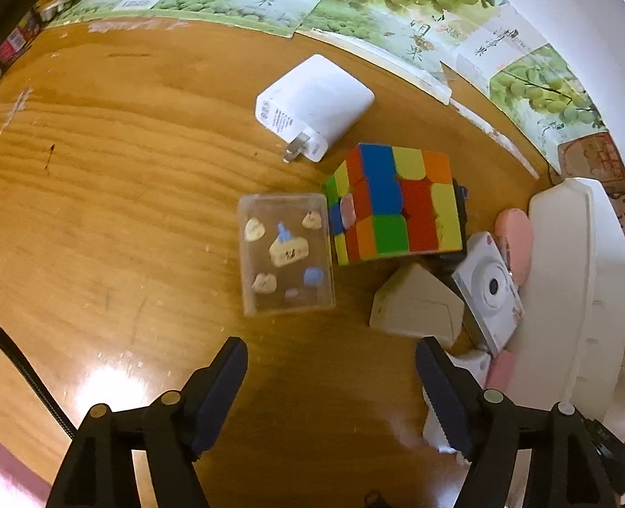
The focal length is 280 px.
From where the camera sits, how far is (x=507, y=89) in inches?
9.04

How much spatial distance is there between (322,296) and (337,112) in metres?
0.105

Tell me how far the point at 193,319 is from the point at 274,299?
55 mm

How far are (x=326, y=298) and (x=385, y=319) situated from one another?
0.134ft

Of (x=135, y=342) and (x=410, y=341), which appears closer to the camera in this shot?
(x=135, y=342)

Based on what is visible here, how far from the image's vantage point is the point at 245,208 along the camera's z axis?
13.6cm

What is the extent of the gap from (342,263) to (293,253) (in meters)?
0.036

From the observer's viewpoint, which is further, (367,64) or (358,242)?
(367,64)

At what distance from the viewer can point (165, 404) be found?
0.213 ft

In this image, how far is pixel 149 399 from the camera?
0.437 ft

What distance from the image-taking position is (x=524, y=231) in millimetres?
198

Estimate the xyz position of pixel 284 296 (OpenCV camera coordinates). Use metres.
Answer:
(-0.013, 0.021, 0.132)

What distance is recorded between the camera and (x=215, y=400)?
7.5cm

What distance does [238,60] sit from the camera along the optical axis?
0.538 feet

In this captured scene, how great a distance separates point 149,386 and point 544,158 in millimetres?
468

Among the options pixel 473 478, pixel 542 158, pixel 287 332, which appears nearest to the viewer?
pixel 473 478

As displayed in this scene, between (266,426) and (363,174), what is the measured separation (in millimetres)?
157

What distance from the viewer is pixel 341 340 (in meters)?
0.166

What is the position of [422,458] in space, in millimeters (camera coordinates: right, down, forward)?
(91, 173, 173)

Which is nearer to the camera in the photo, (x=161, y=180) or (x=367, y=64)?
(x=161, y=180)

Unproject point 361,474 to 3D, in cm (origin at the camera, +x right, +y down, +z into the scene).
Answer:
(3.5, 16.8, 16.0)

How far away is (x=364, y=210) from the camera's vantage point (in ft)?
0.403

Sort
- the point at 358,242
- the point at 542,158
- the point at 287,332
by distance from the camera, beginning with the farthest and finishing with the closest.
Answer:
the point at 542,158, the point at 287,332, the point at 358,242
